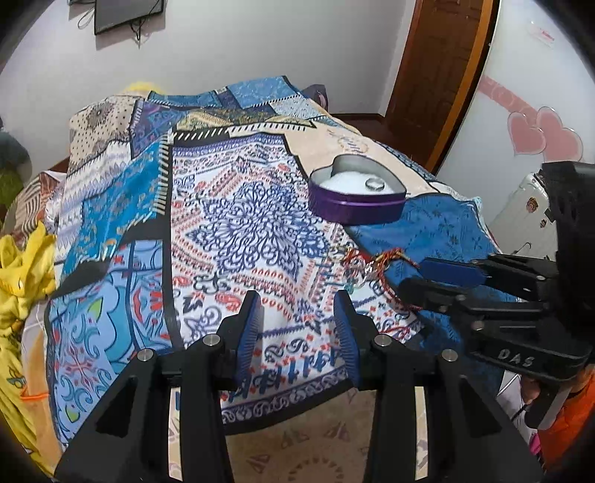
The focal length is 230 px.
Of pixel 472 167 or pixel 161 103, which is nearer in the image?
pixel 161 103

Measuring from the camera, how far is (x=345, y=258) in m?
0.195

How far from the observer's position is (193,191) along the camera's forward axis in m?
0.233

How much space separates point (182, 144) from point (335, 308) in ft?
0.939

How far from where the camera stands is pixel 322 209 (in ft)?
0.719

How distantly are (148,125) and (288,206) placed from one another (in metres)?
0.410

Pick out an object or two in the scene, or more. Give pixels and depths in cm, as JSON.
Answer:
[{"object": "patterned bedspread", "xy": [238, 223], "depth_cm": 20.6}]

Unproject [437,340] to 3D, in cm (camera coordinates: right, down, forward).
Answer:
(10.6, 7.7, 13.8)

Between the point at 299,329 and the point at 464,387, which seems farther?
the point at 299,329

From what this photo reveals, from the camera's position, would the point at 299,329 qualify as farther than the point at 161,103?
No

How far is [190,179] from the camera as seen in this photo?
246 millimetres

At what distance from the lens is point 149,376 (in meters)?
0.052

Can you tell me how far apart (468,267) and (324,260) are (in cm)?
12.0

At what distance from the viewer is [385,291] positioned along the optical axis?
0.563ft

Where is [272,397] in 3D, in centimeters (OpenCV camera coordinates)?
(-1.3, 8.4, 10.0)

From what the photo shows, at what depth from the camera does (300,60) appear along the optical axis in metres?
1.199

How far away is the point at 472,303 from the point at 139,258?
0.716 ft

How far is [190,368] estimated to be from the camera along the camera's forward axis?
0.060m
